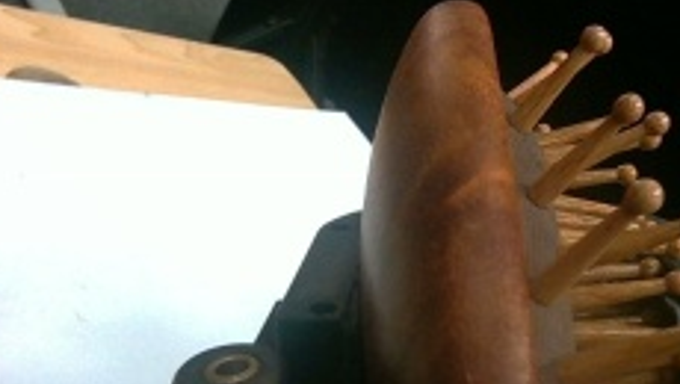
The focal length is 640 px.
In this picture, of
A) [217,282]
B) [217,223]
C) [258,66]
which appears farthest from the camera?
[258,66]

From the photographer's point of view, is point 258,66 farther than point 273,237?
Yes

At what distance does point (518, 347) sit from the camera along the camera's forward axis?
59 millimetres

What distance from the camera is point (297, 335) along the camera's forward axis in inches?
3.12

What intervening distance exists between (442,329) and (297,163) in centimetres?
42.7

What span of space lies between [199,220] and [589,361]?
334mm

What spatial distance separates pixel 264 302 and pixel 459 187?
1.016 ft

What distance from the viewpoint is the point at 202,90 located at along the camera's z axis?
0.518m

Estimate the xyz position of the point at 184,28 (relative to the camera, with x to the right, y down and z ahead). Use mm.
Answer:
(-388, -418, 1770)

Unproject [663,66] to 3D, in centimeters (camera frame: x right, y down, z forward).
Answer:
(52.7, -20.8, 99.7)

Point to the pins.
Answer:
[643,376]

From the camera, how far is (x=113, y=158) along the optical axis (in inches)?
15.13

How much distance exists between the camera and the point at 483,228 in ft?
0.214

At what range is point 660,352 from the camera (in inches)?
2.73

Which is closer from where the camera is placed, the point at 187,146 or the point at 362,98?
the point at 187,146

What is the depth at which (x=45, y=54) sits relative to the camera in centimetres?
44.7

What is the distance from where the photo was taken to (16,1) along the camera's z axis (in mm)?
1474

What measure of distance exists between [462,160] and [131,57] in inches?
18.29
